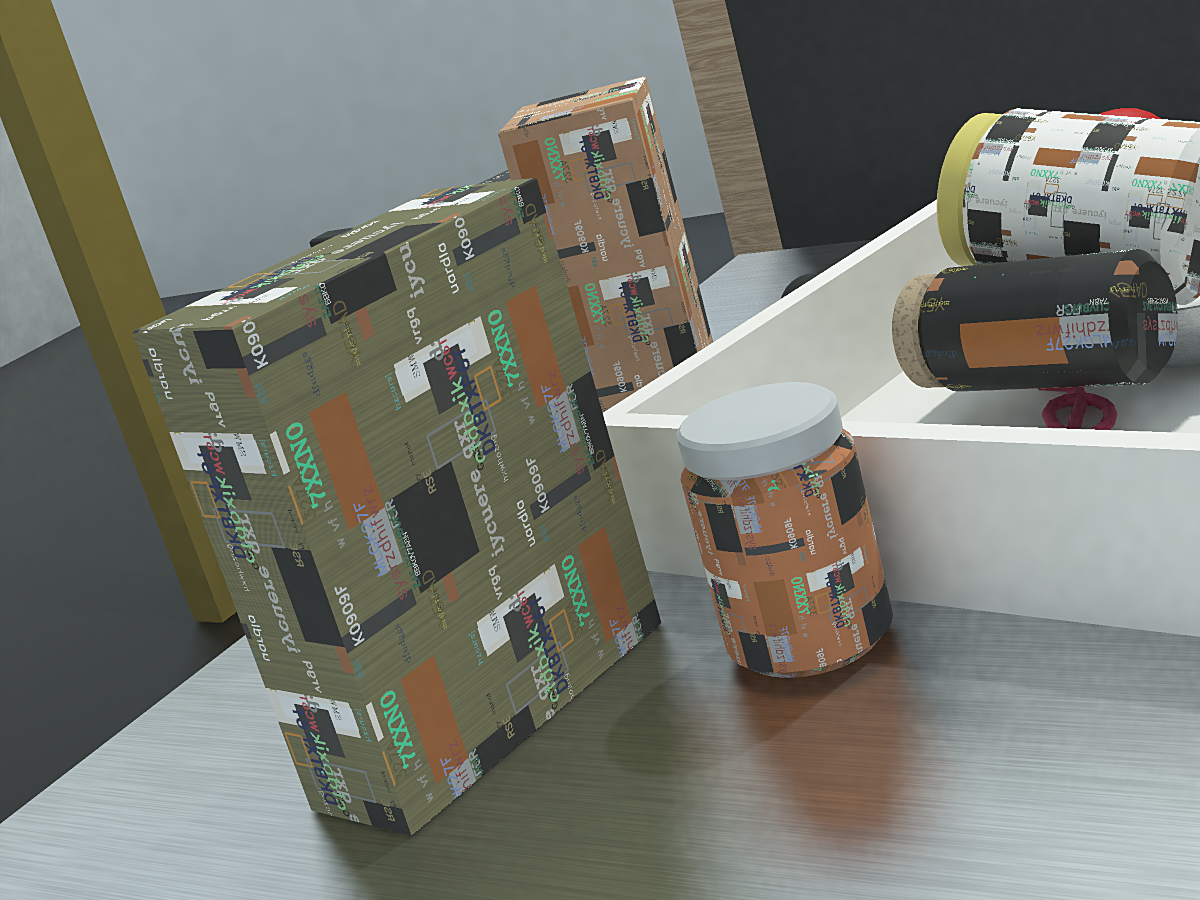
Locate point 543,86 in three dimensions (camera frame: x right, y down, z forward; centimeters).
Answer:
(-14.7, -94.8, 437.7)

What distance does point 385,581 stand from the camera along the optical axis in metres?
0.610

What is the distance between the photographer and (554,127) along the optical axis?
835mm

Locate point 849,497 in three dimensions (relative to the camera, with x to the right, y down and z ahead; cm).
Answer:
(9.5, 1.8, 63.9)

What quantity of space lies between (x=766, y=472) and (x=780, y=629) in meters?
0.065

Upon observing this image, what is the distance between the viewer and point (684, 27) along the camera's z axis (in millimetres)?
2203

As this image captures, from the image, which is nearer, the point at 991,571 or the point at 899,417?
the point at 991,571

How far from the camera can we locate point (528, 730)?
26.39 inches

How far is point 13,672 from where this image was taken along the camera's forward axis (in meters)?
2.637

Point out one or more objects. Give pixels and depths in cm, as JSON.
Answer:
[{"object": "box", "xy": [614, 230], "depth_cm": 85.1}]

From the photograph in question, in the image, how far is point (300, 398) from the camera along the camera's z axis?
579mm

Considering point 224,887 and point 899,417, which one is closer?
point 224,887

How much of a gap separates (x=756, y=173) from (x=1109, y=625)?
1.666 metres

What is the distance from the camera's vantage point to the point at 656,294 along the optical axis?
2.824 feet

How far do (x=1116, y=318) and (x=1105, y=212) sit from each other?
0.222ft

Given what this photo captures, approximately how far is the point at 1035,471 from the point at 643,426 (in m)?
0.192

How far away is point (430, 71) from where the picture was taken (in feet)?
14.769
